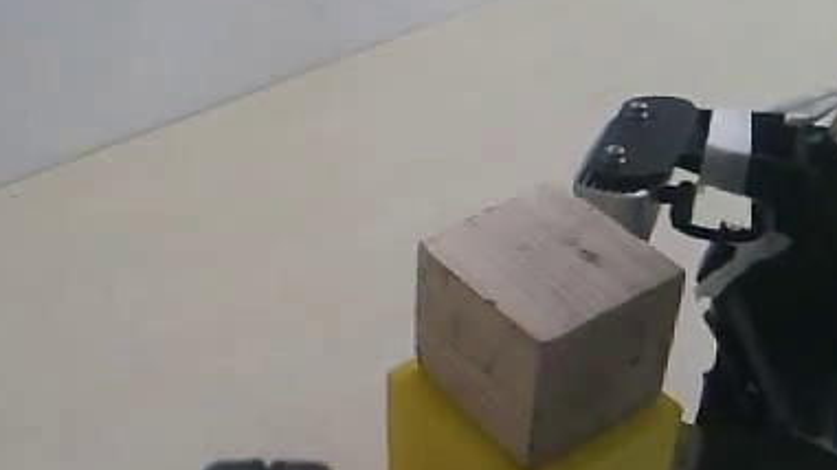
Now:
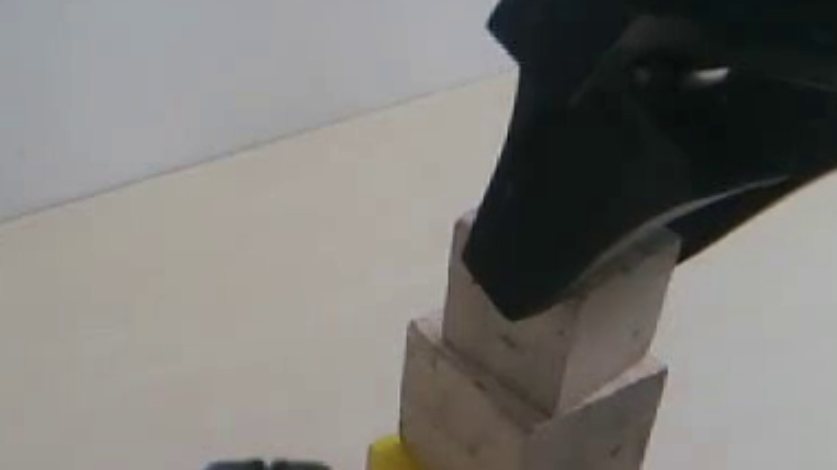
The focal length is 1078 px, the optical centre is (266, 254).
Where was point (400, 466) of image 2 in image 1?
[419, 390]
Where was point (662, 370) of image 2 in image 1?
[677, 276]
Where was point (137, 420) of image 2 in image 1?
[163, 366]
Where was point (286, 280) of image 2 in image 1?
[305, 218]
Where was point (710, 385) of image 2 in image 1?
hidden
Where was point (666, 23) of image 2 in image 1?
moved
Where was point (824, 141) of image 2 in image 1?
moved
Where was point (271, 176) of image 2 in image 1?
[285, 116]
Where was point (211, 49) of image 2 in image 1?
out of view
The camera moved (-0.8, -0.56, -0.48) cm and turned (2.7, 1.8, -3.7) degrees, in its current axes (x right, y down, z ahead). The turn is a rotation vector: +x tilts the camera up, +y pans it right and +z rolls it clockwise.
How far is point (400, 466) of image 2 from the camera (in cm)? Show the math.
Match in image 1: (419, 390)
Lens distortion: small
Corrected for the turn = (419, 390) rotated by (-2.7, -1.8, 3.7) degrees = (375, 450)
Parallax in x = 375 - 400 = -25 px
Pixels from centre = 375 - 266 = 109 px
Depth = (focal length × move right - pixels from centre × move ahead) / parallax = (1078 × (-0.8) - 109 × (-0.48)) / (-25) = (-862.4 - (-52.32)) / (-25) = -810.08 / (-25) = 32.4 cm
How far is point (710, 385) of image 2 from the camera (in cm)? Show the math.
Match in image 1: hidden, so can't triangulate
Depth ≈ 55.6 cm
